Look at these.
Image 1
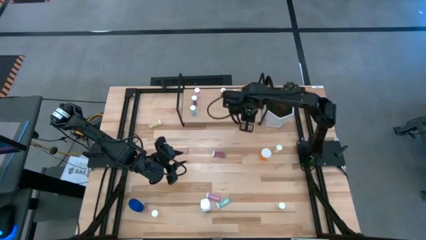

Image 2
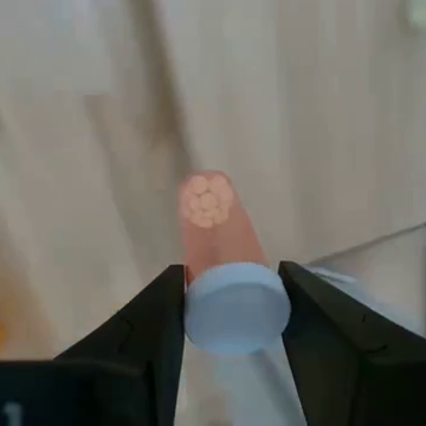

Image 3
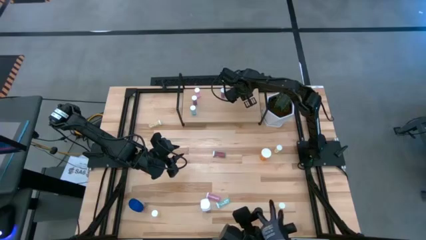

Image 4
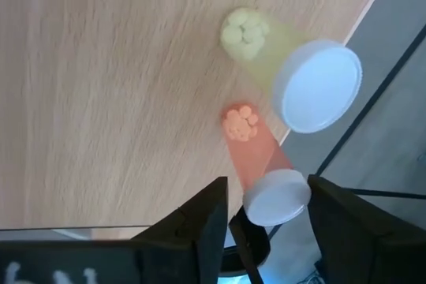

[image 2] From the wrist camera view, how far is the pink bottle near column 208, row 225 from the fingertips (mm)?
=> 16 mm
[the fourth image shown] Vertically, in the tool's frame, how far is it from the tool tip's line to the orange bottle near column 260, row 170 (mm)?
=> Up 8 mm
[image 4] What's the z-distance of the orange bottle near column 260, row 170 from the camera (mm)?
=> 105 mm
